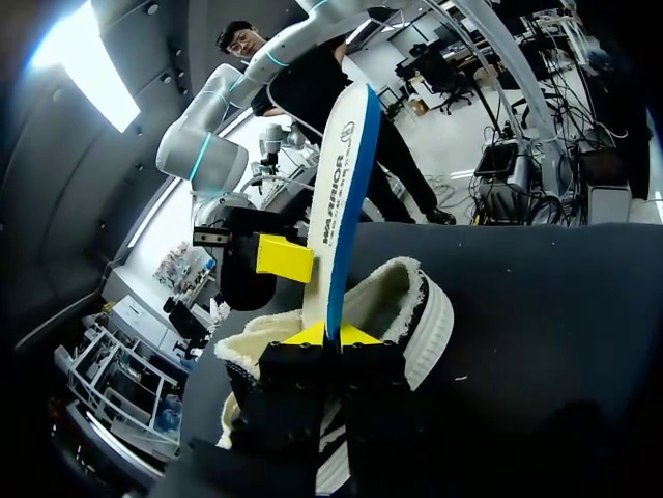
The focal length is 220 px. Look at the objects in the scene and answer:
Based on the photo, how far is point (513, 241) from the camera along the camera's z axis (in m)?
0.137

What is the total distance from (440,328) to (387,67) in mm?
6307

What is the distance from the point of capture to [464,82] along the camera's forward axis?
229.2 centimetres

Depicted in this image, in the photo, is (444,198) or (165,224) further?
(165,224)

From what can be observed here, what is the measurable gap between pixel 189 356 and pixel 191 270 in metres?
2.216

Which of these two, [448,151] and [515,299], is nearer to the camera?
[515,299]

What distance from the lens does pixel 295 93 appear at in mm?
792

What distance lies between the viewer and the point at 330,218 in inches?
4.48

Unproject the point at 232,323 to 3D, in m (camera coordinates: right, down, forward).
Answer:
(-0.275, 0.215, 0.524)

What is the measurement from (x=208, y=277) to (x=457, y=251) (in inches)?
181.01

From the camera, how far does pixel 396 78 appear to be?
170.80 inches

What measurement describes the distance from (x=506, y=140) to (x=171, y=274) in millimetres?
5584

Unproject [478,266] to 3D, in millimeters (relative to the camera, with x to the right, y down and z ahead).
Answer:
(121, 18, 154)

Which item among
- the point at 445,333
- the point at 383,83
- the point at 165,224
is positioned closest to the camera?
the point at 445,333

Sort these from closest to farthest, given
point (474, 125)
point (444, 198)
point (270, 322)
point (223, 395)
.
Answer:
point (270, 322)
point (223, 395)
point (444, 198)
point (474, 125)

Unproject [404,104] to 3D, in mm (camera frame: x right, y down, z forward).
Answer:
(1720, -3386, 4336)

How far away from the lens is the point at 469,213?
3.941ft

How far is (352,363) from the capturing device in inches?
2.88

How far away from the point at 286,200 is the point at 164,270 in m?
4.423

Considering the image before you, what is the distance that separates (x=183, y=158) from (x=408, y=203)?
173.9 centimetres

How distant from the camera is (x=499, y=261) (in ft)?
0.454

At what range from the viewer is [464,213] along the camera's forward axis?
1237 millimetres
